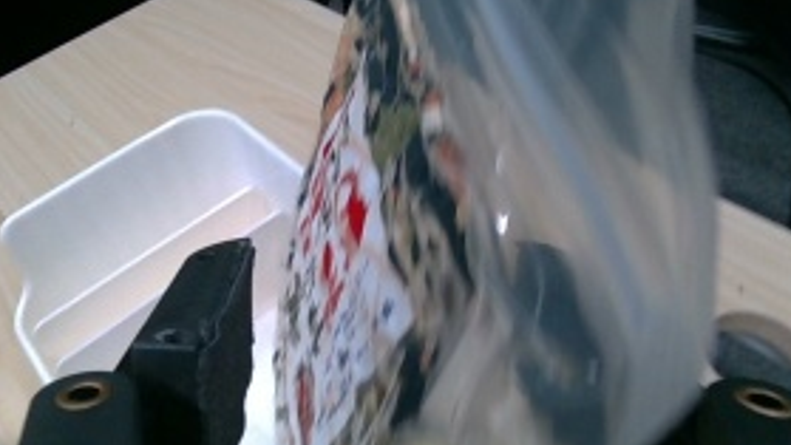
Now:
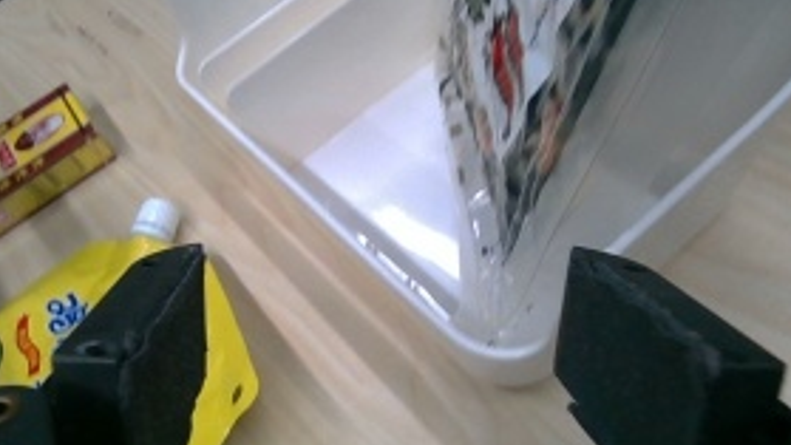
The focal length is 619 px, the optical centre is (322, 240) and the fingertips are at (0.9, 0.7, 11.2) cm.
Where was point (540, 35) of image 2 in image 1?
[322, 425]
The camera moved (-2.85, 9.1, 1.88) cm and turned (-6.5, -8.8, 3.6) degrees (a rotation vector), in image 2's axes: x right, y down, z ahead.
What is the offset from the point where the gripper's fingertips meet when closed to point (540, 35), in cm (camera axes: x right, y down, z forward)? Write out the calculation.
Match in image 1: (322, 425)
Lens distortion: small
Without the rotation = (322, 425) rotated by (6.5, 8.8, -3.6) degrees = (426, 349)
Disparity in y = 349 - 35 = 314 px
Pixels from centre = 349 - 240 = 109 px
Depth = (focal length * move down - pixels from centre * move ahead) / disparity = (619 * 9.1 - 109 * 1.88) / 314 = (5632.9 - 204.92) / 314 = 5427.98 / 314 = 17.3 cm
Right of the camera = (x - centre x) * depth / focal length = (540 - 322) * 17.3 / 619 = 6.1 cm
Down from the camera = (y - centre y) * depth / focal length = (35 - 240) * 17.3 / 619 = -5.7 cm
From the fingertips = (right, down, depth) - fingertips = (6.1, -5.7, 17.3) - (0.9, 0.7, 11.2) = (5.2, -6.4, 6.1) cm
Would the fingertips close on that exact spot? no
